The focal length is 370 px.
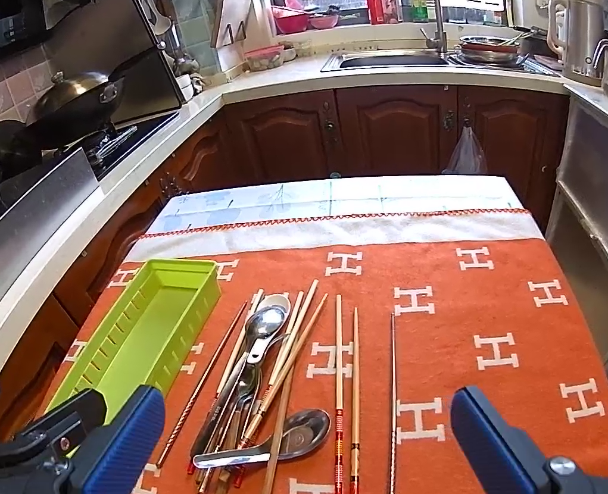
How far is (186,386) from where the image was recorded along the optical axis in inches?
14.18

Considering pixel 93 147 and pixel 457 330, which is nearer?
pixel 457 330

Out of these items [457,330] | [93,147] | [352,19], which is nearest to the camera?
[457,330]

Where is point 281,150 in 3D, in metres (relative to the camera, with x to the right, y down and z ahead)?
(-0.073, -0.315, 1.155)

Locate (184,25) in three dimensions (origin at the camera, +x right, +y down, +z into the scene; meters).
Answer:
(-0.418, -0.797, 1.070)

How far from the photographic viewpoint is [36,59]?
853 mm

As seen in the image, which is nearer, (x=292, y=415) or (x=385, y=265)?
(x=292, y=415)

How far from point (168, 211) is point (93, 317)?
0.28 metres

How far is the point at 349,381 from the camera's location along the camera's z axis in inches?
13.27

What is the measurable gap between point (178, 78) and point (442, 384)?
1.07 meters

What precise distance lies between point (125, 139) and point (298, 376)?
0.81 meters

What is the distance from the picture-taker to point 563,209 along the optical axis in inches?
38.56

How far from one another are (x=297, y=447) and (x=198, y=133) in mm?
872

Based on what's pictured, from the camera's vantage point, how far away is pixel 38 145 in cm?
73.2

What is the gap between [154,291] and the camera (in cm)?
48.5

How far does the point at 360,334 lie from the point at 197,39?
46.85 inches

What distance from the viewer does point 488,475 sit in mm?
78

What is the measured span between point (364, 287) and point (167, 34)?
1.16 m

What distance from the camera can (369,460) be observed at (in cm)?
26.8

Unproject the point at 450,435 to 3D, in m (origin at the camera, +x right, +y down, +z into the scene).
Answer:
(0.130, 0.163, 0.270)

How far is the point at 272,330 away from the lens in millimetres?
388

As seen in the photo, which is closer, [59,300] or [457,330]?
[457,330]

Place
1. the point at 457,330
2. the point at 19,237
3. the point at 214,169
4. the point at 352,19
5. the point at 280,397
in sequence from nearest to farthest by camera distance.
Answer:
the point at 280,397 → the point at 457,330 → the point at 19,237 → the point at 214,169 → the point at 352,19
